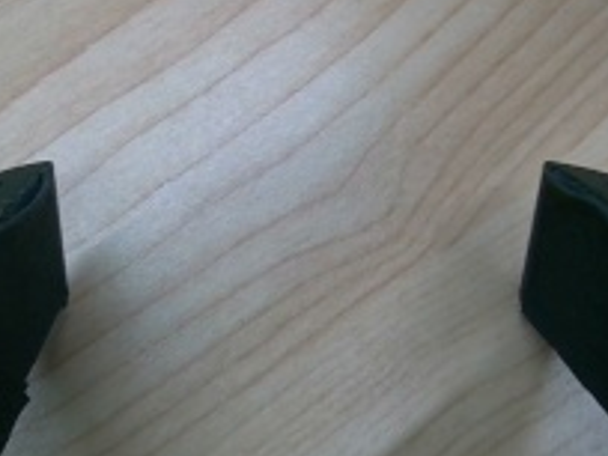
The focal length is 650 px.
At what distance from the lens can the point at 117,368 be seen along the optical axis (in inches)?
3.78

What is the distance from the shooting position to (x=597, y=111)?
120 millimetres

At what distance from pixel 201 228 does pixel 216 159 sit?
13mm

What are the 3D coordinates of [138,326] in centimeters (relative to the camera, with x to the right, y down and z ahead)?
(-2.6, 1.5, 9.9)

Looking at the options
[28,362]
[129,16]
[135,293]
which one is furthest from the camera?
[129,16]

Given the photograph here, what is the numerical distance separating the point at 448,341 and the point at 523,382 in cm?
1.2

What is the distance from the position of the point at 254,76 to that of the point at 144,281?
0.141ft

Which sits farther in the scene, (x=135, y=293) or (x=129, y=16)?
(x=129, y=16)

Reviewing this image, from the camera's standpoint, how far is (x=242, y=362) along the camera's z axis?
3.85 inches

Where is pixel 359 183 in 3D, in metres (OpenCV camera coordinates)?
(0.009, -0.008, 0.111)

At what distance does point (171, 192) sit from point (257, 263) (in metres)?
0.02

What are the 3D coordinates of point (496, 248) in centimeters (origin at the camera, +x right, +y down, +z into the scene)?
(3.1, 0.3, 10.8)

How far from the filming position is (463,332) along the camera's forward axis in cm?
10.2

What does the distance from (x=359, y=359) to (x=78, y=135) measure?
0.06m

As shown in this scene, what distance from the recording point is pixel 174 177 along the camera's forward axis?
0.11 metres

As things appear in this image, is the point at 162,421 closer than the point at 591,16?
Yes

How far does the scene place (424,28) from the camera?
125 mm

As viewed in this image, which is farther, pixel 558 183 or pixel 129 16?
pixel 129 16

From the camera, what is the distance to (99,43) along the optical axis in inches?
4.66

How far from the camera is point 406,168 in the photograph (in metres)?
0.11

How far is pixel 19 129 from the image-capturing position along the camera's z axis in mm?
110

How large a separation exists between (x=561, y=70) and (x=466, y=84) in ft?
0.06

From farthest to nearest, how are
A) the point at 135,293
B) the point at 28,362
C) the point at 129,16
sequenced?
the point at 129,16, the point at 135,293, the point at 28,362
